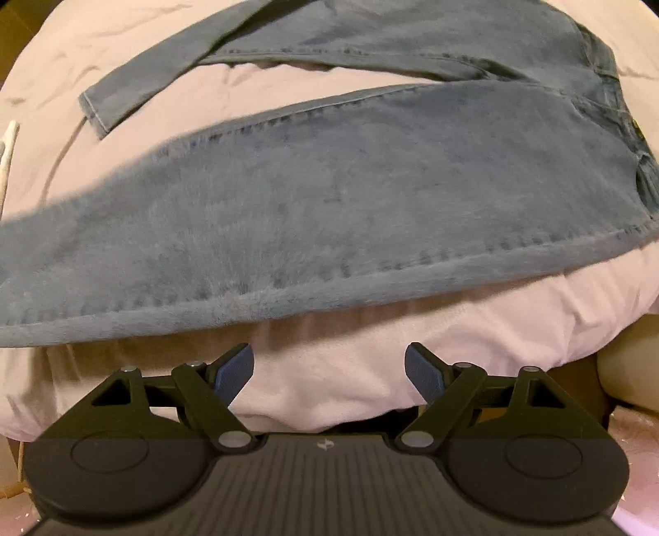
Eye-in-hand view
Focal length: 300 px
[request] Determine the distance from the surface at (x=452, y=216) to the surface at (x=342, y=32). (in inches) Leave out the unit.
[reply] 12.2
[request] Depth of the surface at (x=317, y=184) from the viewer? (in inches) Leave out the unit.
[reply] 10.4
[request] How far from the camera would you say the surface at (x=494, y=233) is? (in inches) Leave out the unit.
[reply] 10.0
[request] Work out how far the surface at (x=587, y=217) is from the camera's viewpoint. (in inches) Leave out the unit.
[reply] 9.9
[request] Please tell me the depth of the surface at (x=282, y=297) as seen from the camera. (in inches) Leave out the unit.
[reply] 9.7
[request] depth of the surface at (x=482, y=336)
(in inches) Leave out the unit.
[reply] 10.1
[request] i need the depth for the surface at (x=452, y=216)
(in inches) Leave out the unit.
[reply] 10.1
